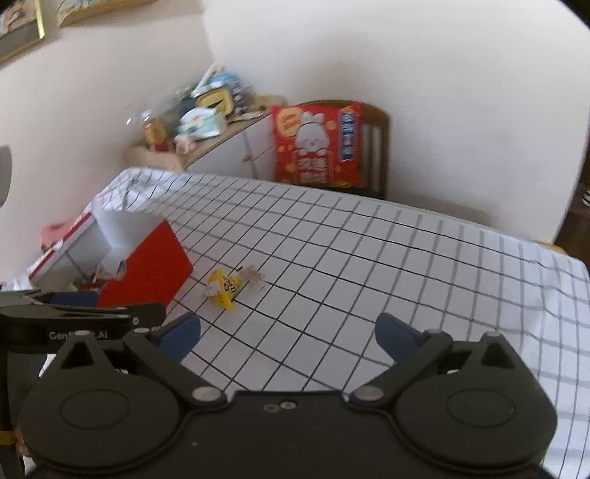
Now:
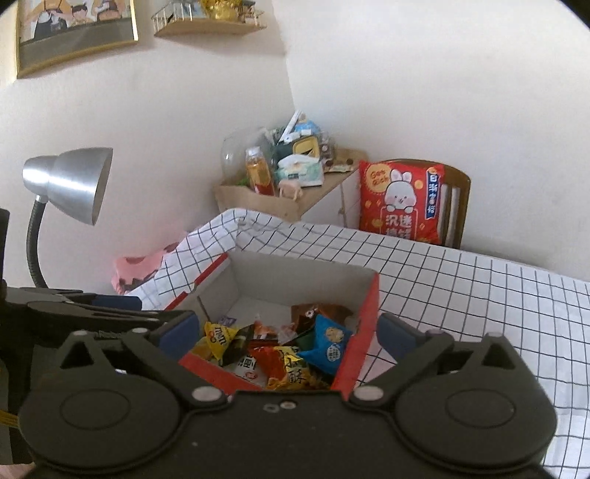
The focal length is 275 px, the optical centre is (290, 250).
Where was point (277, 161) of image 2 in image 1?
[181, 118]
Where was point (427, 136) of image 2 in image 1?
[344, 75]
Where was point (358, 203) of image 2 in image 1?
[272, 149]
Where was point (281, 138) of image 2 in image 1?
[192, 94]
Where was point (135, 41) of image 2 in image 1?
[41, 38]
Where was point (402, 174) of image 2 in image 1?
[313, 116]
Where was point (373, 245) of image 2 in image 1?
[233, 190]
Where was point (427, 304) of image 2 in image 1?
[250, 251]
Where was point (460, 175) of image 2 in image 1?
[379, 113]
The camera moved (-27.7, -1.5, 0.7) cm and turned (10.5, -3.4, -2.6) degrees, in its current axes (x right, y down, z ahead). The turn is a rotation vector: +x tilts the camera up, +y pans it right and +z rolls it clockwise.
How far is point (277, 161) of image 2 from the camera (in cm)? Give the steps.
Match in image 1: (181, 118)
Lens distortion: too large to triangulate
Depth by eye ≈ 97.2 cm
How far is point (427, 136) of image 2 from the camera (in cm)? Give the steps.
Match in image 1: (344, 75)
Lens distortion: too large to triangulate
Depth by eye ≈ 94.6 cm
